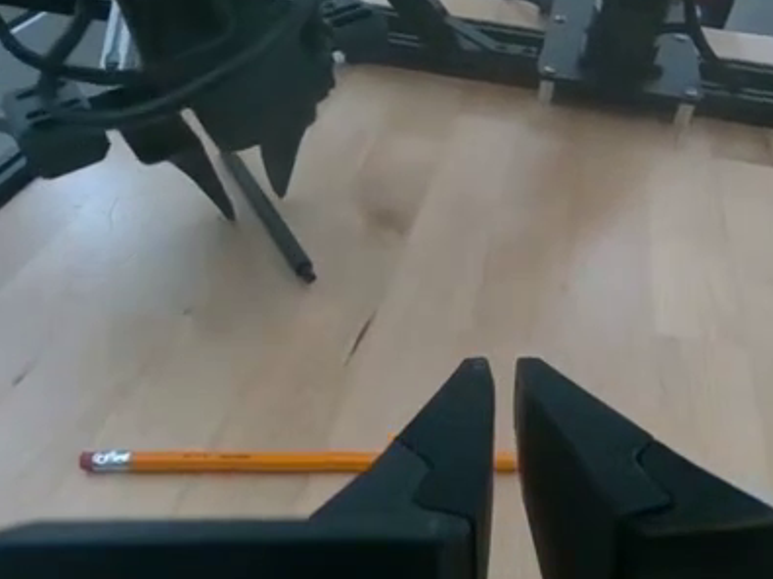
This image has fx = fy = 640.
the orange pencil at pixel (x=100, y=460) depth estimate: 25.1 cm
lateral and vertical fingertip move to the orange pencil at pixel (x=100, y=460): Left by 15.0 cm; down by 9.6 cm
